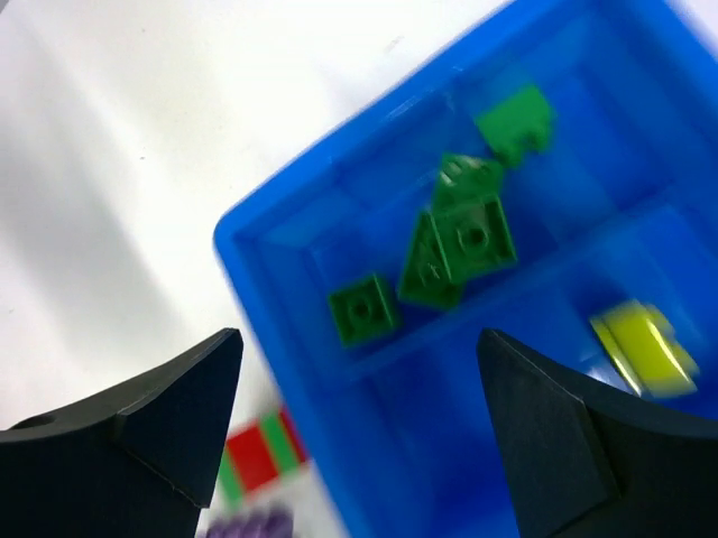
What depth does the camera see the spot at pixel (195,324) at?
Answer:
316mm
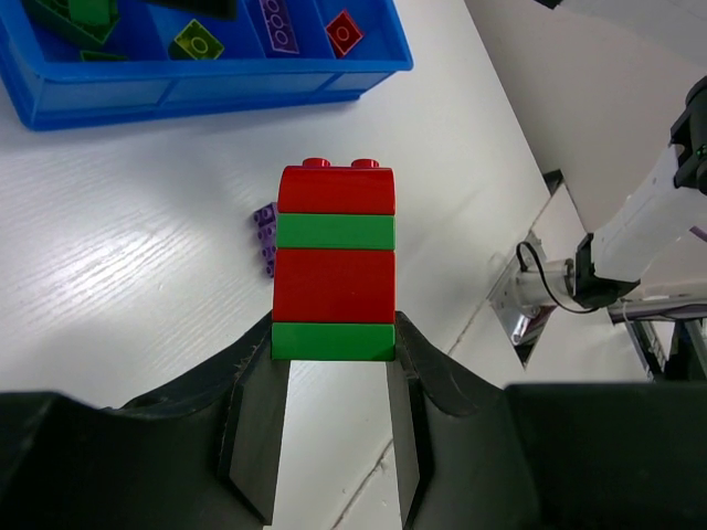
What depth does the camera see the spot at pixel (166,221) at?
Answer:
337mm
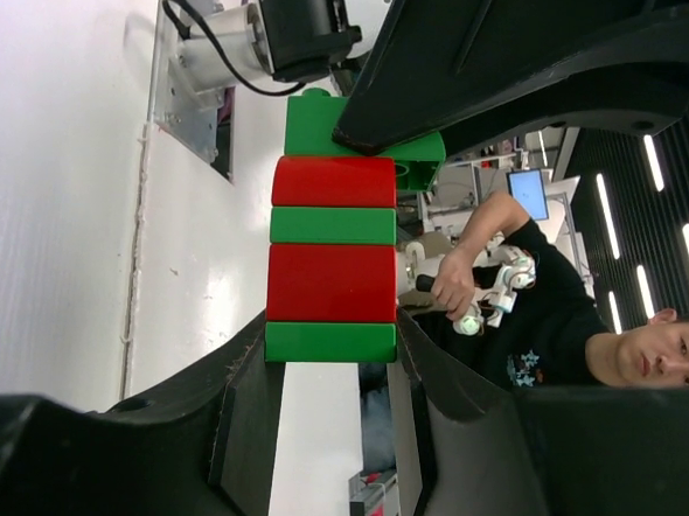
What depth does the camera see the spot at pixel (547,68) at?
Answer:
114mm
